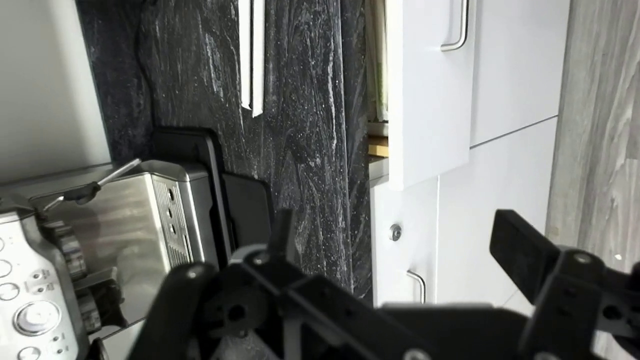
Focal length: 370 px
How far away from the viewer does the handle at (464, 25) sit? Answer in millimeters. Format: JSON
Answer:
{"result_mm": 406}
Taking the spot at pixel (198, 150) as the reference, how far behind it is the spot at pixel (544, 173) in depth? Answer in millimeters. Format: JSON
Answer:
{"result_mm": 275}
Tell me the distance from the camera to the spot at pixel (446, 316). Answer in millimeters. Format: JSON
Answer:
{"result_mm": 93}
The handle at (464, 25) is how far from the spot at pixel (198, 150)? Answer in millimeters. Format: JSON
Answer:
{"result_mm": 475}
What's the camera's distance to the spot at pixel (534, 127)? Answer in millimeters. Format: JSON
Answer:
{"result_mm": 824}
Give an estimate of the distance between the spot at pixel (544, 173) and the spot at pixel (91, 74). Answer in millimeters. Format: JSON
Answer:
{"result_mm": 1088}
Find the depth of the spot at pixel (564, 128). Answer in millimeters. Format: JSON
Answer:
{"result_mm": 1018}
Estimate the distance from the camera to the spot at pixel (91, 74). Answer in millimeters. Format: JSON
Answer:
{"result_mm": 780}
